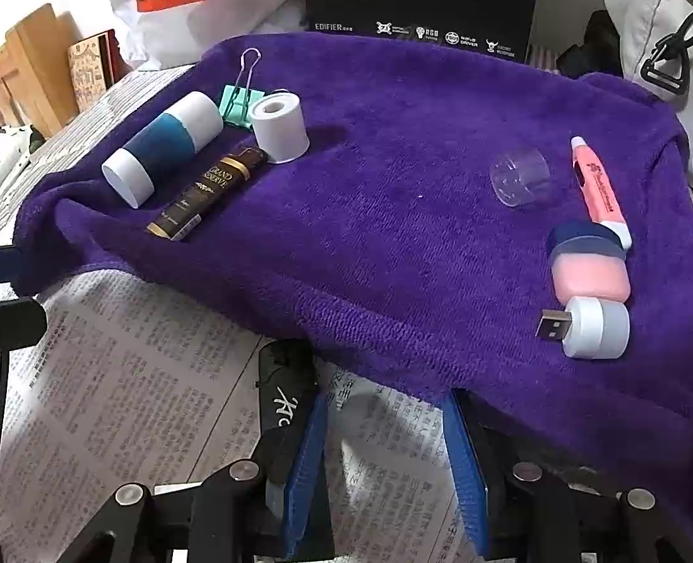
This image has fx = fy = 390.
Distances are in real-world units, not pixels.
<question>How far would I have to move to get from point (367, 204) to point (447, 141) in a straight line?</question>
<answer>0.069 m</answer>
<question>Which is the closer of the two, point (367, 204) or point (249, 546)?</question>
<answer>point (249, 546)</answer>
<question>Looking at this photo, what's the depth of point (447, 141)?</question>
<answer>0.209 m</answer>
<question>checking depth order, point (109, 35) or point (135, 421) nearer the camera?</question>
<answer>point (135, 421)</answer>
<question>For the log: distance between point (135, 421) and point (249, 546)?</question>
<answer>0.106 m</answer>
